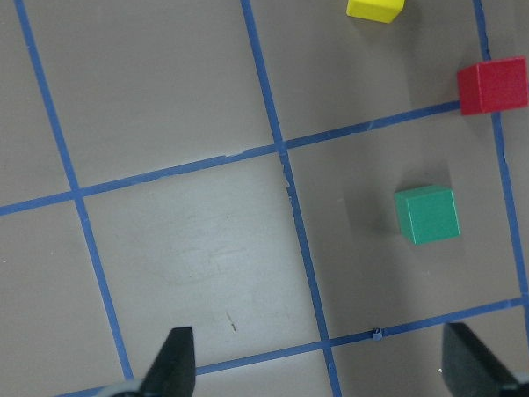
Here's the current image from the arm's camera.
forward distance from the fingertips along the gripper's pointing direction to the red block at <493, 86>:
10.2 in.
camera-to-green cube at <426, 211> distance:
16.3 in.
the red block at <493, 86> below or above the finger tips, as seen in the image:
Above.
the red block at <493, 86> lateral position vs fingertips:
Right 7.6 in.
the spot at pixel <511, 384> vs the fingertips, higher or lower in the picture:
Lower.
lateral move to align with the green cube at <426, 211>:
Right 5.1 in.
